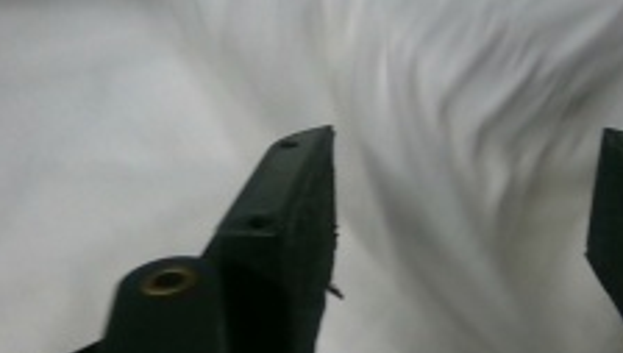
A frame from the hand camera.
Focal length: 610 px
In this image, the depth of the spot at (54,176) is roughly 233 millimetres.
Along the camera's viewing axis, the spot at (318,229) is 96 millimetres out.
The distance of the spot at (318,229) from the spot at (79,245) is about 141 millimetres.
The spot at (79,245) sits 213 millimetres from the camera.
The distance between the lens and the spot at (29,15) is 279 millimetres.
